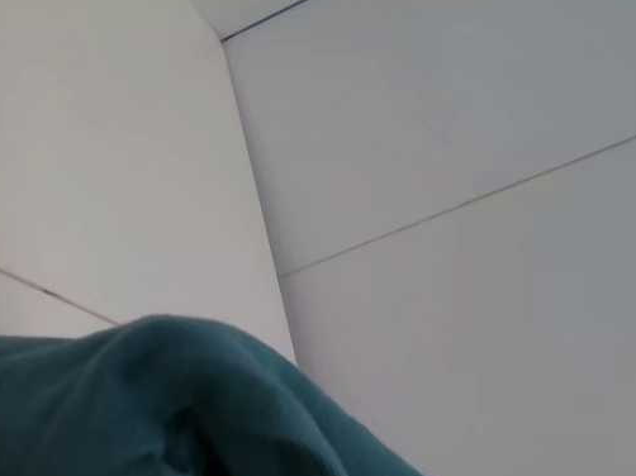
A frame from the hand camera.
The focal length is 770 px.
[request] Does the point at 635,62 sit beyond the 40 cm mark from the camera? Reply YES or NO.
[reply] YES.
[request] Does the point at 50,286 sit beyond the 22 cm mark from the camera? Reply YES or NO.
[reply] YES.
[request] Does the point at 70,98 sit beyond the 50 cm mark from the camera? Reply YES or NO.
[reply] YES.
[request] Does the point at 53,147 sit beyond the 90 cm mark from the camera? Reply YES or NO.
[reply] NO.
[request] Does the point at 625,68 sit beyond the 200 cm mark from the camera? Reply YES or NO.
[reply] NO.
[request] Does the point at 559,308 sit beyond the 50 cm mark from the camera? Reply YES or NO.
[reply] YES.
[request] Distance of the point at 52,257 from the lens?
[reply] ~51.5 cm.
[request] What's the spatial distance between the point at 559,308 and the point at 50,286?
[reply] ~57.5 cm.
